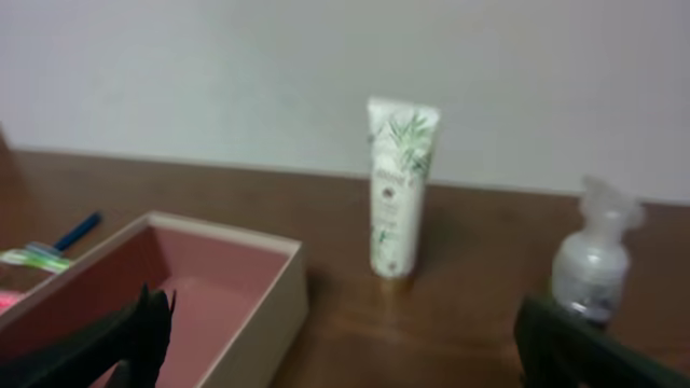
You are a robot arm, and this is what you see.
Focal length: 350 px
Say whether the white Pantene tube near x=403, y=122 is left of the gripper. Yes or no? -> no
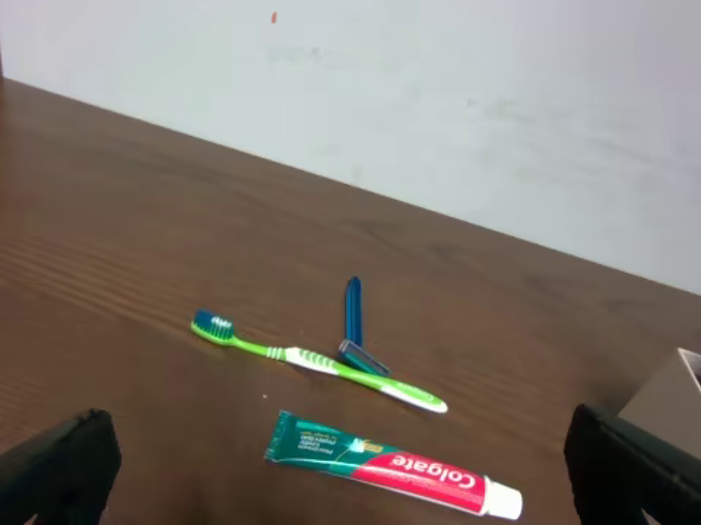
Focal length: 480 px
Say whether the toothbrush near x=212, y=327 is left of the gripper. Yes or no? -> yes
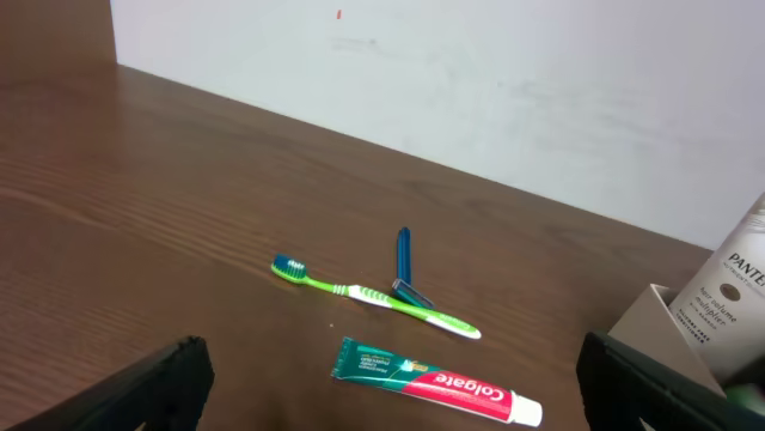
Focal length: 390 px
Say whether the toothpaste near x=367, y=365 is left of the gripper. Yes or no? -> yes
